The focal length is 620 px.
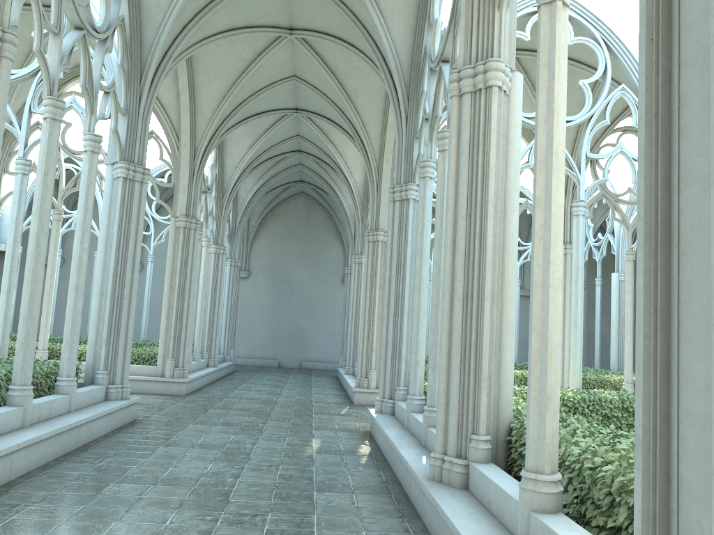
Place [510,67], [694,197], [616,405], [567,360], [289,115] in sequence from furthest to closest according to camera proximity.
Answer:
[289,115], [567,360], [616,405], [510,67], [694,197]

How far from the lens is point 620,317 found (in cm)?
1975

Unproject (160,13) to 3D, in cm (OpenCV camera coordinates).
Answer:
(-309, -401, 975)

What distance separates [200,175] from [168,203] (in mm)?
13297

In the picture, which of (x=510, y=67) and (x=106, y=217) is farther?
(x=106, y=217)

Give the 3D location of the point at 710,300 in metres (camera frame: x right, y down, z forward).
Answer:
(1.07, 0.10, 1.87)

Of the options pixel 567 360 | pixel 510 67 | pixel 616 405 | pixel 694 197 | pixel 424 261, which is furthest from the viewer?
pixel 567 360

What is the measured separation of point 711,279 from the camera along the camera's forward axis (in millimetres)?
1743

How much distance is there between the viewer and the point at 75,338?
8.11 metres

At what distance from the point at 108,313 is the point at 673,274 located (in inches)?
350

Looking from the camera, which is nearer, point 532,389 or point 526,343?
point 532,389

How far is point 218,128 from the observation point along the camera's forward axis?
14.9 metres

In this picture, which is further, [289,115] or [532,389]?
[289,115]

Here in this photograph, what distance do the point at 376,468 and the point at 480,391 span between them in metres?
2.73

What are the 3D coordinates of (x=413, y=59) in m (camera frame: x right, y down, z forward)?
(0.93, -3.40, 10.10)

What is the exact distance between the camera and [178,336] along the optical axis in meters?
14.1

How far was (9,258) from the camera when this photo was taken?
971 cm

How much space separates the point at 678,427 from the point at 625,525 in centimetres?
167

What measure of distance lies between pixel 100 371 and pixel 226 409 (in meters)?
3.07

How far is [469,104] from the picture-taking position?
561cm

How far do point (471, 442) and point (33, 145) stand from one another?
8490 mm

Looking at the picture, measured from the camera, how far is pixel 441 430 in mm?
5385

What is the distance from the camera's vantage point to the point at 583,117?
34.7 ft
